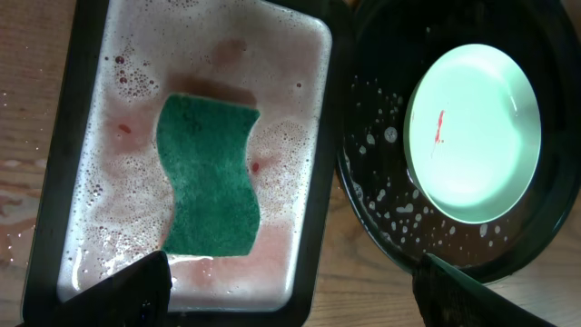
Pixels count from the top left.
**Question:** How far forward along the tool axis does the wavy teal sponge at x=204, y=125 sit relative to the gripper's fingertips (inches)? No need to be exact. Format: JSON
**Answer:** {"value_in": 5}

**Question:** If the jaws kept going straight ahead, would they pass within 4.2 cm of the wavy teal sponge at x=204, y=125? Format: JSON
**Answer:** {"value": false}

